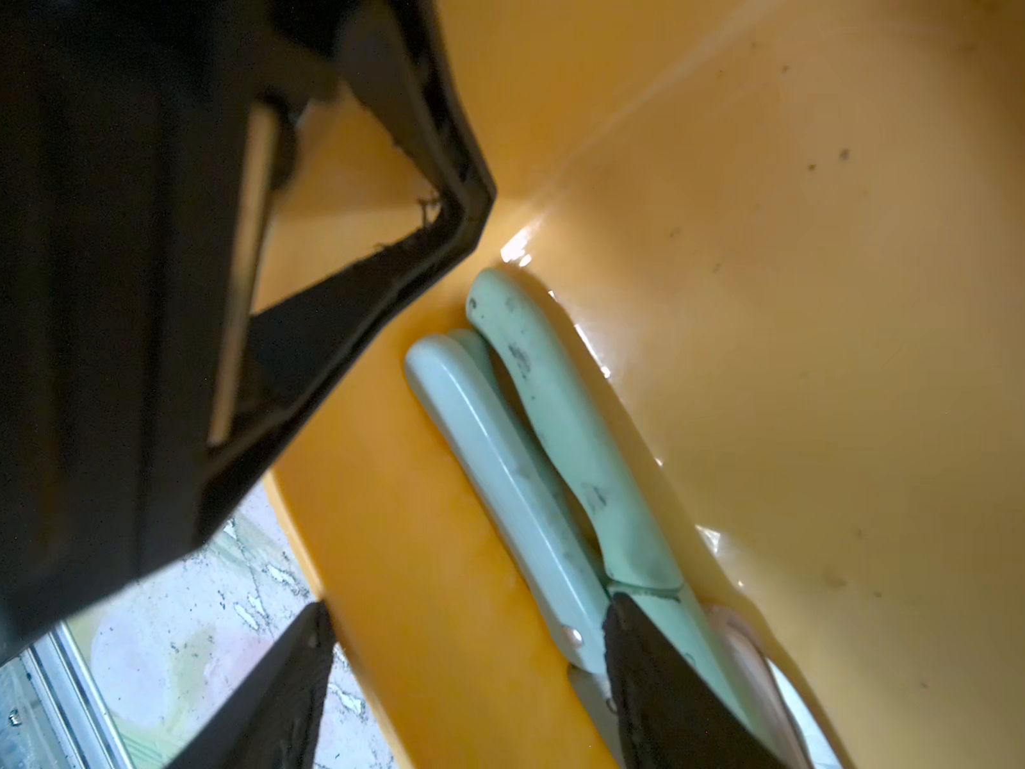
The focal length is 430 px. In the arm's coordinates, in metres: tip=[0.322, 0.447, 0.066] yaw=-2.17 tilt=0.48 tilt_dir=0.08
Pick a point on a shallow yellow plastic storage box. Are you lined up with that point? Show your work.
Shallow yellow plastic storage box: pixel (791, 206)
Going straight down, the gripper lands at: (495, 563)
Error right in the image ≈ 0.068 m
Error up in the image ≈ 0.088 m
Image right, in the arm's axes = (cos(yaw), sin(yaw)) = (cos(-2.17), sin(-2.17)) = (-0.564, -0.826)
Image up, in the arm's axes = (-sin(yaw), cos(yaw)) = (0.826, -0.564)
Move = error right × image right + error up × image up = 0.068 × (-0.564, -0.826) + 0.088 × (0.826, -0.564) = (0.034, -0.106) m
Goal = tip + move = (0.322, 0.447) + (0.034, -0.106) = (0.356, 0.341) m
Length of the move = √(0.034² + (-0.106)²) = 0.111 m
Lined up (within 0.02 m)? 0.111 ≥ 0.02, so no
